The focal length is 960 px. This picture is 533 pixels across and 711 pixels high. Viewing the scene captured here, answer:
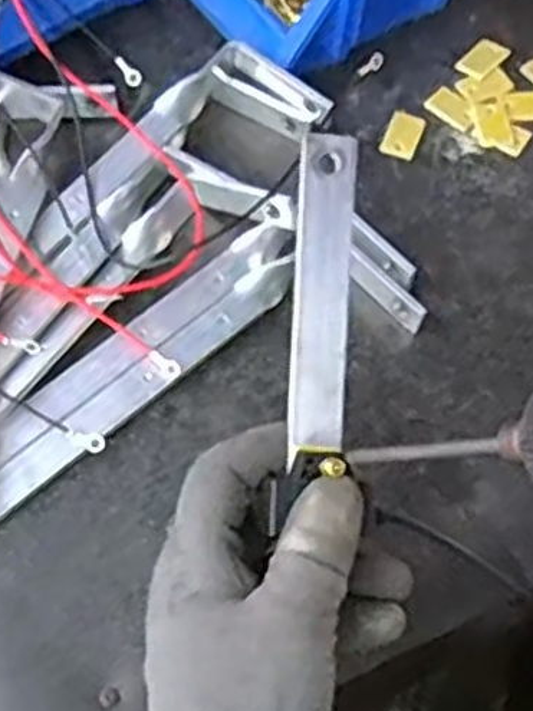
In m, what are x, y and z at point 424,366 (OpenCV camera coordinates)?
(0.078, 0.006, 0.489)

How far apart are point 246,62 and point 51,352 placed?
0.20 m

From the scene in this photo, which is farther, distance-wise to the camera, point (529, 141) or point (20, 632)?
point (529, 141)

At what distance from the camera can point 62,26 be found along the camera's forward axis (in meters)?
0.55

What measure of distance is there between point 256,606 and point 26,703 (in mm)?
153

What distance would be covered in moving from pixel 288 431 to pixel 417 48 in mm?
324

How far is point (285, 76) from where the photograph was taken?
0.53 m

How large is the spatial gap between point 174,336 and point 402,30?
0.25m

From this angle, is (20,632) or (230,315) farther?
(230,315)

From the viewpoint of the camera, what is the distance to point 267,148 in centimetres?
55.5

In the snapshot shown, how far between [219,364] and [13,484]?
0.388 ft

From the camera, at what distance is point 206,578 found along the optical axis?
1.053 ft

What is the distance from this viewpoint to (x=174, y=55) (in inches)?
22.99

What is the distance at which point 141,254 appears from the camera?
0.51 metres

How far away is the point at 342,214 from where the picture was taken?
1.185 feet

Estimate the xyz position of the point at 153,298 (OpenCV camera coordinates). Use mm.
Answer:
(-59, -30, 501)

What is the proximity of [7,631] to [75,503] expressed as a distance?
0.213 ft

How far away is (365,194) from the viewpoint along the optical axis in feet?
1.75

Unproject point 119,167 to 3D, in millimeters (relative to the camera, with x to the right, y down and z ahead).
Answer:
(-78, -100, 509)

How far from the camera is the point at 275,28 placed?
54.0 centimetres

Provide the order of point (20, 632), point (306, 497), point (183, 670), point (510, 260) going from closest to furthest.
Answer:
point (183, 670)
point (306, 497)
point (20, 632)
point (510, 260)

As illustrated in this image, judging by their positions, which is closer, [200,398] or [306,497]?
[306,497]

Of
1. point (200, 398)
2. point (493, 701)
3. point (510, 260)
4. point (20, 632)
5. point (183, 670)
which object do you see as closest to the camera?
point (183, 670)
